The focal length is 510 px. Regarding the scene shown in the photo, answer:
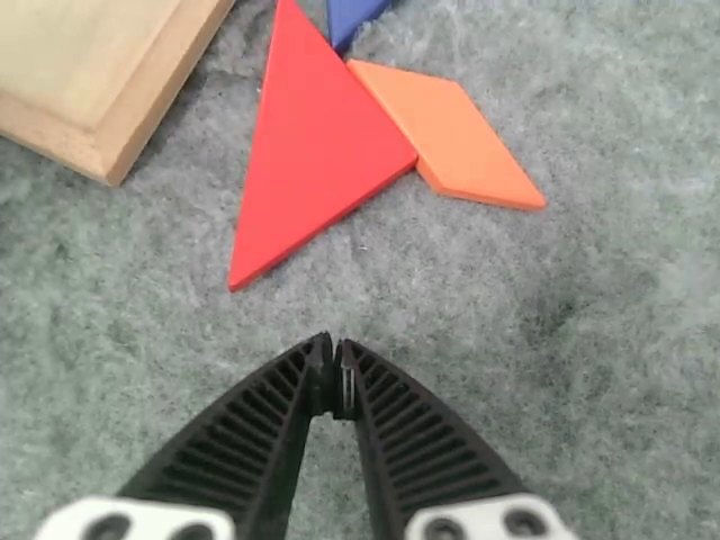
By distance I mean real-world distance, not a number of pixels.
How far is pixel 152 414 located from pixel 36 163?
7.8 centimetres

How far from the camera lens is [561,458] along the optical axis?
0.152 metres

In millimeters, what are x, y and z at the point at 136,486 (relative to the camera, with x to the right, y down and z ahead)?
(-36, 33, 79)

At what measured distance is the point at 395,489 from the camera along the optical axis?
0.081 m

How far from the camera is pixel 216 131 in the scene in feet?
0.510

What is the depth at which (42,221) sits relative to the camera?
0.465 feet

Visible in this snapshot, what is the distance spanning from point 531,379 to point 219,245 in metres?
0.102

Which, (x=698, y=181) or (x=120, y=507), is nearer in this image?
(x=120, y=507)

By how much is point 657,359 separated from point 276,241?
12.5cm

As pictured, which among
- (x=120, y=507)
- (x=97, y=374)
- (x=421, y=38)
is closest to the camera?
(x=120, y=507)

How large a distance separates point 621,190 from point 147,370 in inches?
6.24

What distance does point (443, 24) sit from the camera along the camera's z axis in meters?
0.168

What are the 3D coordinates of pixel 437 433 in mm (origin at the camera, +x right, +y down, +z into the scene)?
(12, 30, 94)

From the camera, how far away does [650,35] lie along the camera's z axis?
0.614ft

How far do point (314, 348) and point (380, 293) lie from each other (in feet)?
0.120

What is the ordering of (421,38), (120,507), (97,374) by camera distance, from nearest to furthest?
(120,507), (97,374), (421,38)

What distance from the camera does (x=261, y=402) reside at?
10.4cm

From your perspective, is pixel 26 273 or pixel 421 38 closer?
pixel 26 273

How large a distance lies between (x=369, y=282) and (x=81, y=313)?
8.0cm

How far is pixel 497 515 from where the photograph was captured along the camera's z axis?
73 mm

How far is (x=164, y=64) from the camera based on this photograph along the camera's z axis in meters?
0.146

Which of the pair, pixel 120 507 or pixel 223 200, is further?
pixel 223 200

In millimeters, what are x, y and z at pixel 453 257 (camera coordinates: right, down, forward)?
(26, -4, 160)
